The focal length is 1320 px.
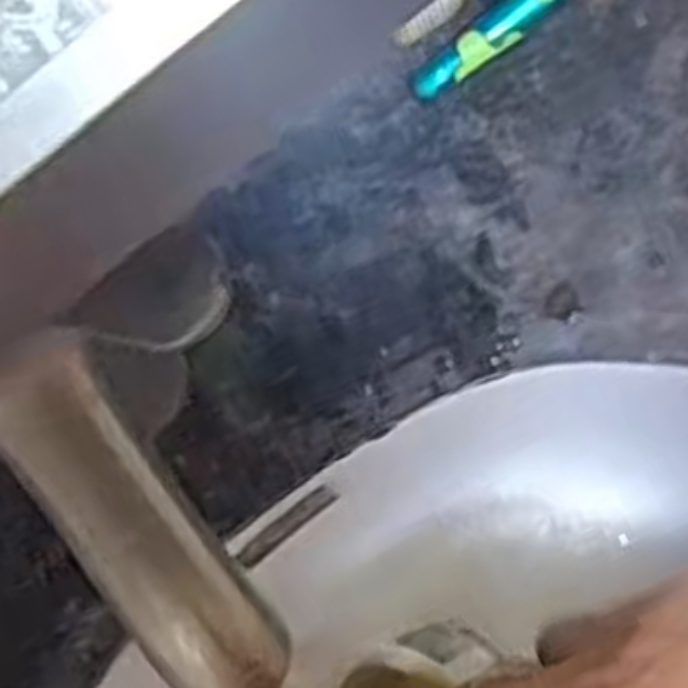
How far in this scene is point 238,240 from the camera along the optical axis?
465mm

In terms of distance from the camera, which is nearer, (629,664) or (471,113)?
(629,664)

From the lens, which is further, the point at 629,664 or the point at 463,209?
the point at 463,209

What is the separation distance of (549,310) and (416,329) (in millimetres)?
47

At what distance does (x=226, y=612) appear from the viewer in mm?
321

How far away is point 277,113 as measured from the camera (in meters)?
0.473

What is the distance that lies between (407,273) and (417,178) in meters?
0.035

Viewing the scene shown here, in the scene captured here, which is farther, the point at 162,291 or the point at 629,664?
the point at 162,291

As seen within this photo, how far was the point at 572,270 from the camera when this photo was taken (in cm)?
44.9

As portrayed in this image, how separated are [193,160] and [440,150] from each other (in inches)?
3.44

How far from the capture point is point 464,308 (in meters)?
0.453

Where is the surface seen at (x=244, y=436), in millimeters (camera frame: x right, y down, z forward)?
(-33, 31, 452)

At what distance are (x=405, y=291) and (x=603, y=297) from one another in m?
0.068

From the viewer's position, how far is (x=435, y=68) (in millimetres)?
463

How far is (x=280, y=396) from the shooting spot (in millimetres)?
454

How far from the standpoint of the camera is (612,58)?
0.460 meters

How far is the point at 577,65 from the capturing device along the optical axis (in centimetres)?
46.0

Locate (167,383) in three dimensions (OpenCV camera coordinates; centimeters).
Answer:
(-5.9, 1.3, 45.1)

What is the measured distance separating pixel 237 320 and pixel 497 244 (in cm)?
9.4

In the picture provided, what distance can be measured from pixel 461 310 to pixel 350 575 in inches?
7.11

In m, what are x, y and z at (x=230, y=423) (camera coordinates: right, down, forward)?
(-0.038, 0.027, 0.453)
